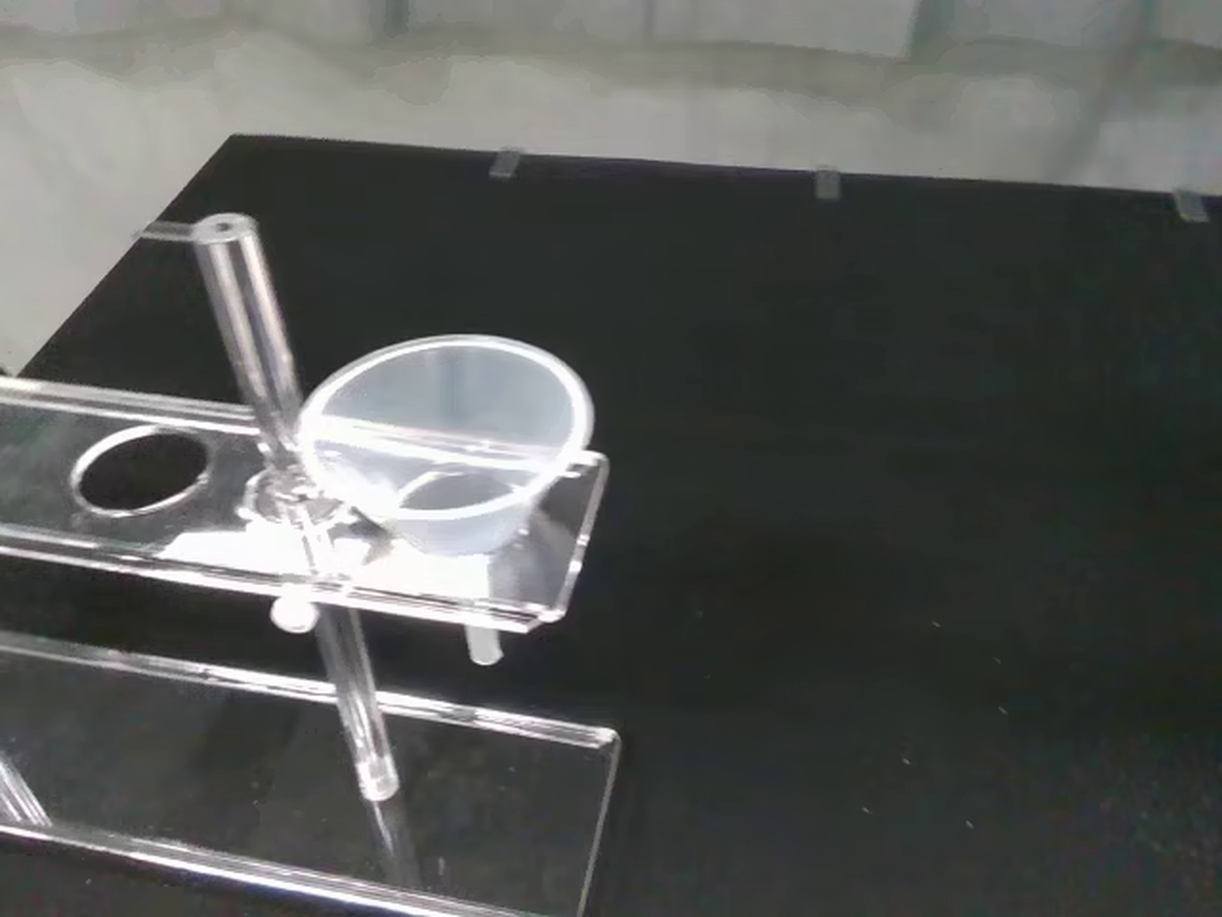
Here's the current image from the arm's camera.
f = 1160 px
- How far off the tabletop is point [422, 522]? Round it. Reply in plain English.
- Relative to the tabletop, the height of point [422, 522] is 21 cm.
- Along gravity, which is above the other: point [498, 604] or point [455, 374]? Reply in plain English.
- The one that's higher is point [455, 374].
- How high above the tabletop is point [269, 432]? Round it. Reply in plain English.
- Point [269, 432] is 21 cm above the tabletop.
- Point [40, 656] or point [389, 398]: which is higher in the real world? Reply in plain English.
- The one that's higher is point [389, 398].
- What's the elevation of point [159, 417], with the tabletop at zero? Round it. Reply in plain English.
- Relative to the tabletop, the height of point [159, 417] is 18 cm.
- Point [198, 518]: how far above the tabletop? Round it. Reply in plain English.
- Point [198, 518] is 18 cm above the tabletop.
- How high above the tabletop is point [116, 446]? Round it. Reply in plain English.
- Point [116, 446] is 18 cm above the tabletop.
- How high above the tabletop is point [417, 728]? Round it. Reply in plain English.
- Point [417, 728] is 0 cm above the tabletop.
